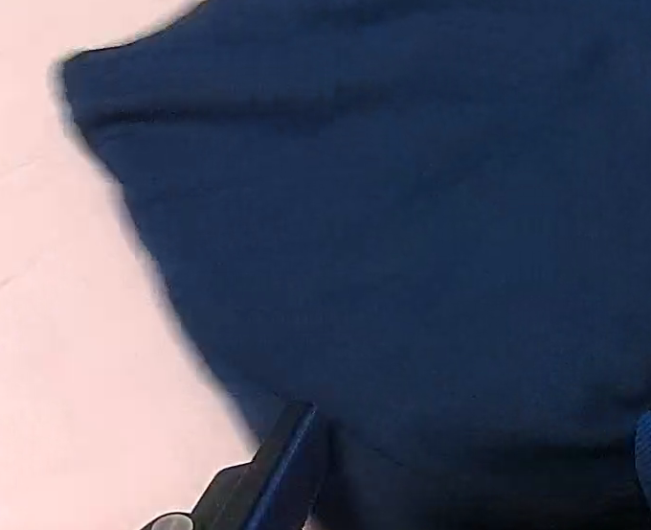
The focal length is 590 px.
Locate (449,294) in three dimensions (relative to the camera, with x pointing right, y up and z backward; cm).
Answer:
(2.8, -0.7, -13.4)

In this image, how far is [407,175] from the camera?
146mm

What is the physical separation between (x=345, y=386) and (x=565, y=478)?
5.3 cm

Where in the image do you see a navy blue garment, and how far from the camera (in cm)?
(536, 167), 14.0 cm

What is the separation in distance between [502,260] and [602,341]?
3.0 cm

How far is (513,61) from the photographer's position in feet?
0.494

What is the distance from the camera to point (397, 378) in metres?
0.130

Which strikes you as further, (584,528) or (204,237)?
(204,237)

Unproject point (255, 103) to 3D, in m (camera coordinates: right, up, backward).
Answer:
(-0.021, 0.044, -0.161)

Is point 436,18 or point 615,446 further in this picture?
point 436,18

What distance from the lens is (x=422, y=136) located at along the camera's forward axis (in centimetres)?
14.9

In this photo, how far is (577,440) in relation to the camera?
0.379 ft

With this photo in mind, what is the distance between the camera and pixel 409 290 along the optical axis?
0.449ft

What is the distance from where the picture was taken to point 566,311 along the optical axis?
0.410ft

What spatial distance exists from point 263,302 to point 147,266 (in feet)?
0.123

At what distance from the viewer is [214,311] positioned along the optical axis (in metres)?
0.148

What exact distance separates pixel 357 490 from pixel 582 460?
0.166ft
